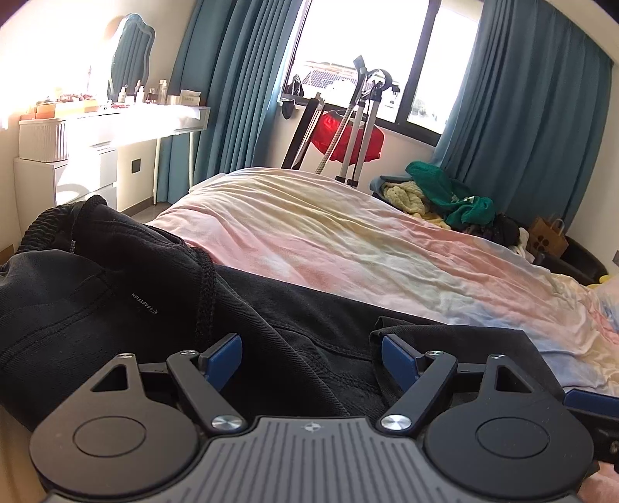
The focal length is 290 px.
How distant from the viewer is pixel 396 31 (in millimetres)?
1459

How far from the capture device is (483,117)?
142.2cm

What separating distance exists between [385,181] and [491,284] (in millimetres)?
1172

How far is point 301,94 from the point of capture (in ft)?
5.829

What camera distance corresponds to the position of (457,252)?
2.183 ft

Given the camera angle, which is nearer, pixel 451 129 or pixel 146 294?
pixel 146 294

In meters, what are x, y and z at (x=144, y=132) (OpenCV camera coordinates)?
(-0.844, -0.679, 1.145)

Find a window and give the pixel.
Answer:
(368,47)

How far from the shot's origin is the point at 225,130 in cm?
178.1

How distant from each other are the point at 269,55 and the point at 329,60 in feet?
1.542

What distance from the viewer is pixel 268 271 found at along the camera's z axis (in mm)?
385

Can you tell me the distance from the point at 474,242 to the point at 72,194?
1.421 metres

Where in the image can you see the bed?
[329, 232]

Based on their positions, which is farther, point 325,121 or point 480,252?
point 325,121

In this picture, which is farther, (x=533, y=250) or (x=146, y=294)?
(x=533, y=250)

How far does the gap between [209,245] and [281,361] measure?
0.826ft

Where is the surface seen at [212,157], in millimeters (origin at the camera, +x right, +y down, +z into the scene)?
(-716, -785, 1853)

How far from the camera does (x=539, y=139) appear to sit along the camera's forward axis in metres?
1.400

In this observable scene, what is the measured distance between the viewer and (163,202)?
81.22 inches
